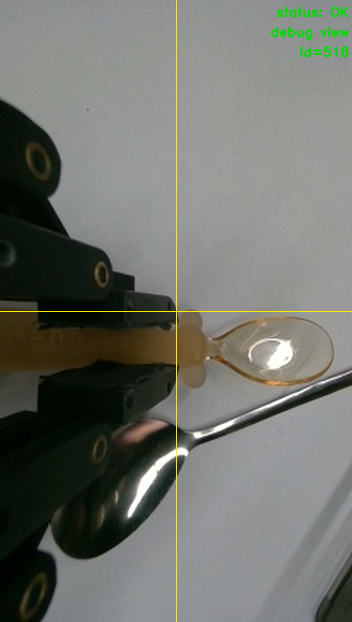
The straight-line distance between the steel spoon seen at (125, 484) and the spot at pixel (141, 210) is 86 millimetres.
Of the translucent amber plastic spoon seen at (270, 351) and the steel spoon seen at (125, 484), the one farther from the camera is the translucent amber plastic spoon.
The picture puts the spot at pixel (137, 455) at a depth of 89 millimetres.
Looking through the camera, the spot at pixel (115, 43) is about 107 millimetres away.
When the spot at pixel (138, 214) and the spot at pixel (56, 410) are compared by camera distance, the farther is the spot at pixel (138, 214).
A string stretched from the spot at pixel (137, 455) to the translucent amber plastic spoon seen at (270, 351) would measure 56 millimetres.
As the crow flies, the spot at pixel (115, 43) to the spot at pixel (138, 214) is 58 millimetres.
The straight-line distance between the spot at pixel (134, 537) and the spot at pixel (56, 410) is 70 millimetres.
